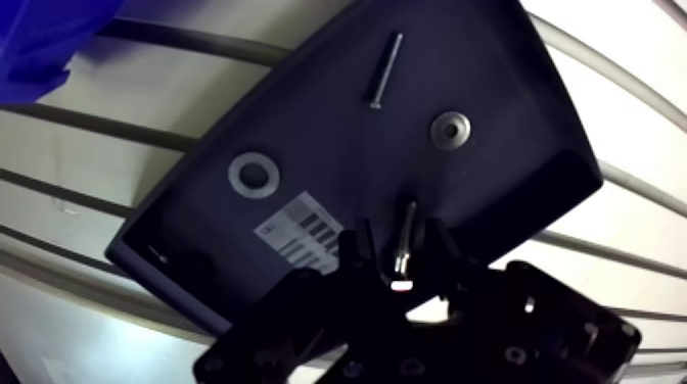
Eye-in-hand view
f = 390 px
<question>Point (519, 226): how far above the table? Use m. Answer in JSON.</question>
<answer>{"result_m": 0.024}</answer>
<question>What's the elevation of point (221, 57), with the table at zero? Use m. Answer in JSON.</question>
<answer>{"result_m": 0.000}</answer>
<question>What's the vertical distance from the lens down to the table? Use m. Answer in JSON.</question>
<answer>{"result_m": 0.160}</answer>
